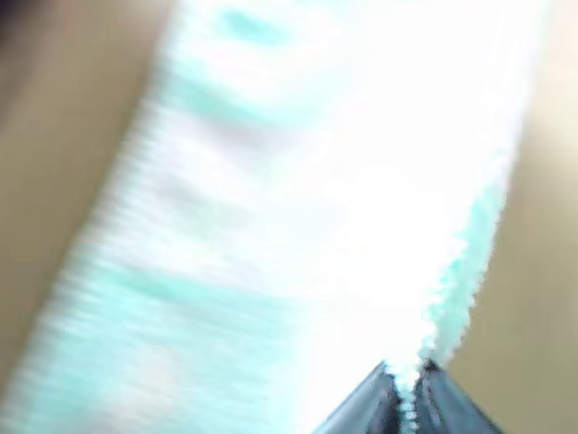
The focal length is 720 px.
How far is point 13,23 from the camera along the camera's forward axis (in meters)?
0.38

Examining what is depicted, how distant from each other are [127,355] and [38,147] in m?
0.11

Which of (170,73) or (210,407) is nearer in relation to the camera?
(210,407)

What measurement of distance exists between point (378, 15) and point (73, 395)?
21.2 centimetres

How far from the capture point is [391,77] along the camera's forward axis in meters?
0.32

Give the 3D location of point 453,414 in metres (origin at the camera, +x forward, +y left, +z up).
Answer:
(0.104, -0.024, -0.029)

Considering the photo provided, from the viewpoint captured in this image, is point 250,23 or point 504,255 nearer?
point 504,255

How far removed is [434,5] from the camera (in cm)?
33.6

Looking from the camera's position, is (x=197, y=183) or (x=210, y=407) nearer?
(x=210, y=407)

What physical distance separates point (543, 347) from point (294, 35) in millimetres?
184

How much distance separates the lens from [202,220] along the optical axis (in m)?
0.31

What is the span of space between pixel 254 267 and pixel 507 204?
0.11 meters

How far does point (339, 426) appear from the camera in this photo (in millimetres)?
103

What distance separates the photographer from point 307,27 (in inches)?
13.56

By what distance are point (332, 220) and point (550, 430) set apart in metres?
0.12

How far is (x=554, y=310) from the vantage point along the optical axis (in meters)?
0.27

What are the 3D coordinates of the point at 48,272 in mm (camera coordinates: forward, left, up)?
(317, 100, -23)

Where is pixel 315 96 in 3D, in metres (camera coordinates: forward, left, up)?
(0.328, -0.012, 0.055)

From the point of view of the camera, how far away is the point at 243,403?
27.4 centimetres

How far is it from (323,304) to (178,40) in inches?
6.07

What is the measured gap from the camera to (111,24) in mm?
370
